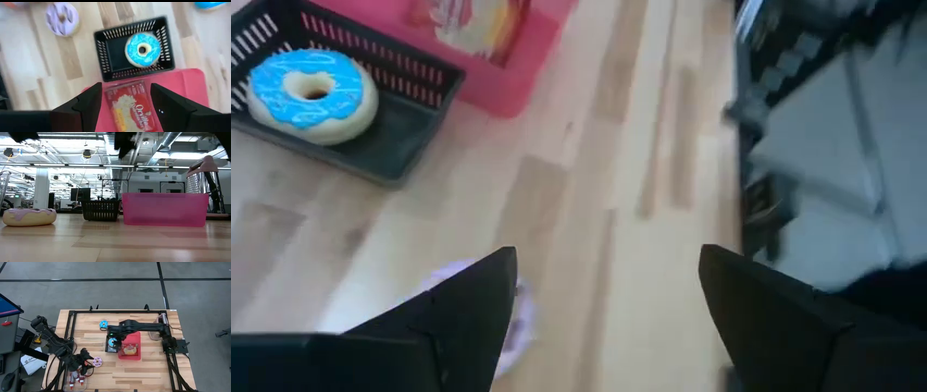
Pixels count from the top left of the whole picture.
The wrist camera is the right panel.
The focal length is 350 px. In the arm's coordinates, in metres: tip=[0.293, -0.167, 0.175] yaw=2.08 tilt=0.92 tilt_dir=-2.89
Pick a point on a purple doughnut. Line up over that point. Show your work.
Purple doughnut: at (523, 322)
Spot straight below the gripper: (524, 339)
Offset right in the image ≈ -0.002 m
Offset up in the image ≈ 0.010 m
Image right, in the arm's axes = (cos(yaw), sin(yaw)) = (cos(2.08), sin(2.08)) = (-0.487, 0.873)
Image up, in the arm's axes = (-sin(yaw), cos(yaw)) = (-0.873, -0.487)
Move = offset right · image right + offset up · image up = -0.002 · (-0.487, 0.873) + 0.010 · (-0.873, -0.487) = (-0.008, -0.007) m
Goal = tip + move = (0.293, -0.167) + (-0.008, -0.007) = (0.285, -0.174) m
Length of the move = √((-0.008)² + (-0.007)²) = 0.011 m
Lined up before the move (within 0.02 m)? 0.011 < 0.02, so yes
